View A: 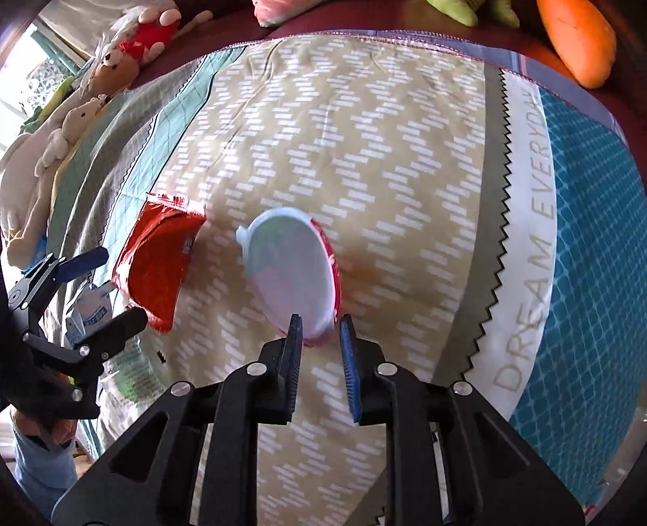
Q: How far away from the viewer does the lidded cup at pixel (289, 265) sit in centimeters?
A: 12.2 cm
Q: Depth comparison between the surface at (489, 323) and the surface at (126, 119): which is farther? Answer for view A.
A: the surface at (126, 119)
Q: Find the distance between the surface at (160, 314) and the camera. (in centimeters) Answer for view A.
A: 13.2 cm
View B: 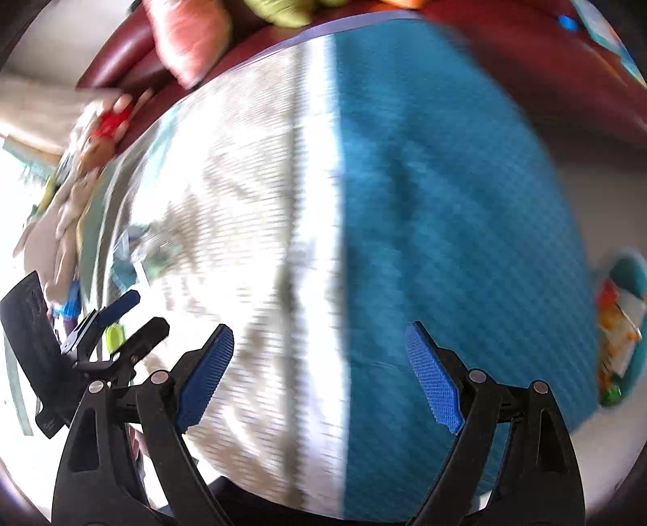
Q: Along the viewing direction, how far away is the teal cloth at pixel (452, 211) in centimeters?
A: 17.9 cm
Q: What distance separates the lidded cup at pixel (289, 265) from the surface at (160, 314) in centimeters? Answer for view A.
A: 9.2 cm
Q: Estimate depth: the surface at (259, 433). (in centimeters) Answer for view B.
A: 19.5 cm
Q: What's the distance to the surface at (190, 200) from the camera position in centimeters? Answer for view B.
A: 29.9 cm
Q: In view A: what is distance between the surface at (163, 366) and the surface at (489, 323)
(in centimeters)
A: 22.5 cm
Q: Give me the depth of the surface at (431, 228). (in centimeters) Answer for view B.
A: 18.3 cm
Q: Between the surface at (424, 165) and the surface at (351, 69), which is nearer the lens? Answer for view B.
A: the surface at (424, 165)
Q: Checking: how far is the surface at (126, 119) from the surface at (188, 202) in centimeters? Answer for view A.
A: 29.2 cm
